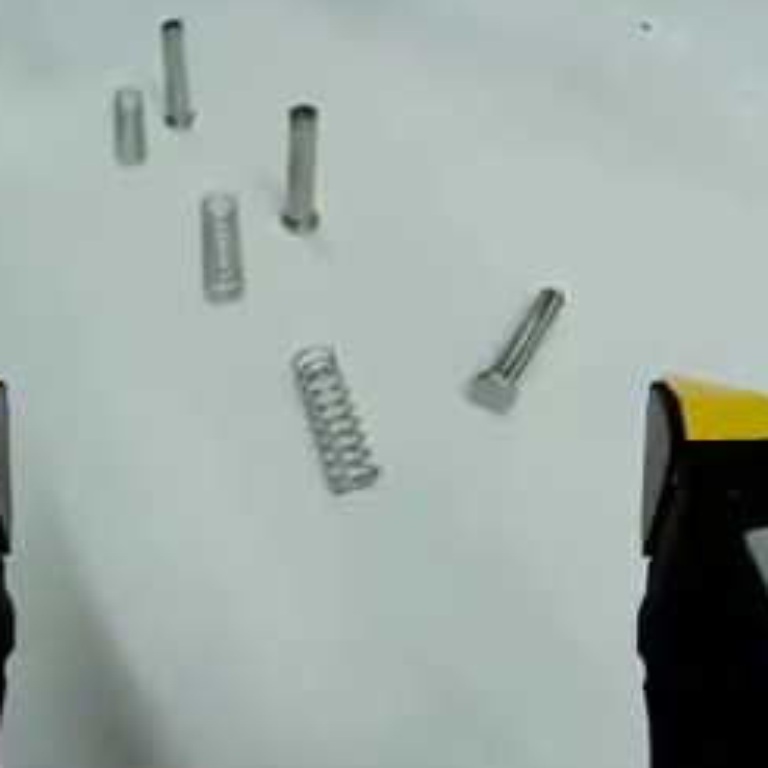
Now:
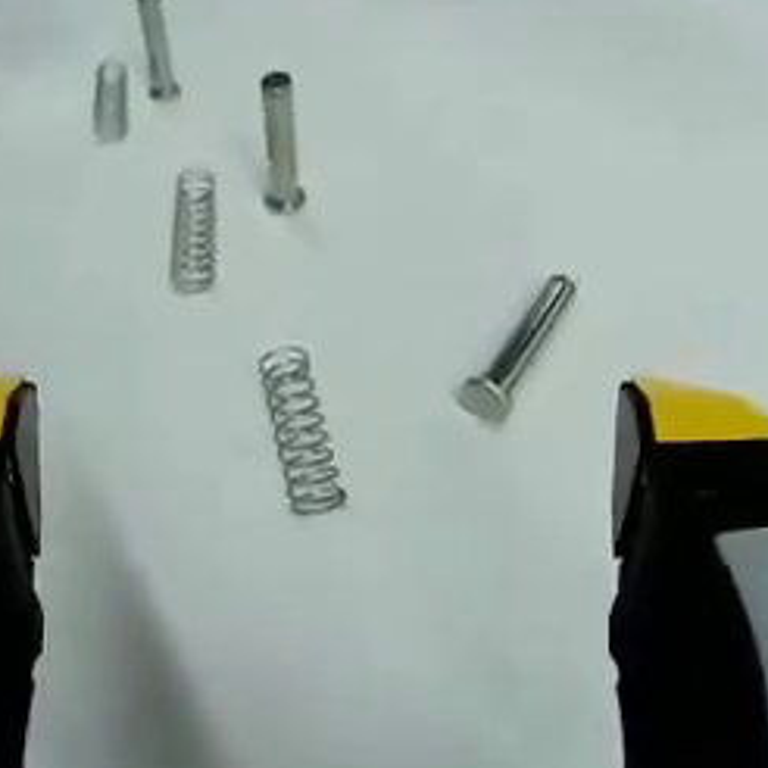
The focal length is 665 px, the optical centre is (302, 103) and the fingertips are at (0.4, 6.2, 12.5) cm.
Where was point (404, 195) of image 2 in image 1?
[407, 218]
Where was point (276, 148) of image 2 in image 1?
[297, 173]
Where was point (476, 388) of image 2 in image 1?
[484, 382]
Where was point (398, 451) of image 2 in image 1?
[419, 437]
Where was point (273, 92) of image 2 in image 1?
[299, 122]
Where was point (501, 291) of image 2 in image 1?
[495, 301]
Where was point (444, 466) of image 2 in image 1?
[458, 452]
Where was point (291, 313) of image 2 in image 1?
[315, 318]
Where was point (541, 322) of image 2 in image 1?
[535, 328]
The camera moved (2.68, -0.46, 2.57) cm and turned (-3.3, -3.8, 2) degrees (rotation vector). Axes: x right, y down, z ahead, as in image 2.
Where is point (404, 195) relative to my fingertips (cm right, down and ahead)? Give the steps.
In image 1: (407, 218)
Lens distortion: small
Without the rotation = (407, 218) rotated by (3.3, 3.8, -2) degrees = (455, 176)
Parallax in x = 455 - 404 = 51 px
Pixels from centre = 455 - 302 = 153 px
Depth = (focal length · move right - pixels from centre · move ahead) / parallax = (665 · 2.68 - 153 · 2.57) / 51 = (1782.2 - 393.21) / 51 = 1388.99 / 51 = 27.2 cm
Right of the camera = (x - centre x) · depth / focal length = (404 - 302) · 27.2 / 665 = 4.2 cm
Down from the camera = (y - centre y) · depth / focal length = (195 - 103) · 27.2 / 665 = 3.8 cm
From the fingertips = (right, down, depth) - fingertips = (4.2, 3.8, 27.2) - (0.4, 6.2, 12.5) = (3.8, -2.4, 14.7) cm
Between the fingers? no
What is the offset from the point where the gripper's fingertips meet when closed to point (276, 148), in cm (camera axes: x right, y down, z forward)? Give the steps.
In image 1: (297, 173)
Lens distortion: small
Without the rotation = (297, 173) rotated by (3.3, 3.8, -2) degrees = (343, 134)
Parallax in x = 343 - 276 = 67 px
Pixels from centre = 343 - 302 = 41 px
Depth = (focal length · move right - pixels from centre · move ahead) / parallax = (665 · 2.68 - 41 · 2.57) / 67 = (1782.2 - 105.37) / 67 = 1676.83 / 67 = 25.0 cm
Right of the camera = (x - centre x) · depth / focal length = (276 - 302) · 25.0 / 665 = -1.0 cm
Down from the camera = (y - centre y) · depth / focal length = (148 - 103) · 25.0 / 665 = 1.7 cm
From the fingertips = (right, down, depth) - fingertips = (-1.0, 1.7, 25.0) - (0.4, 6.2, 12.5) = (-1.4, -4.5, 12.5) cm
Between the fingers? no
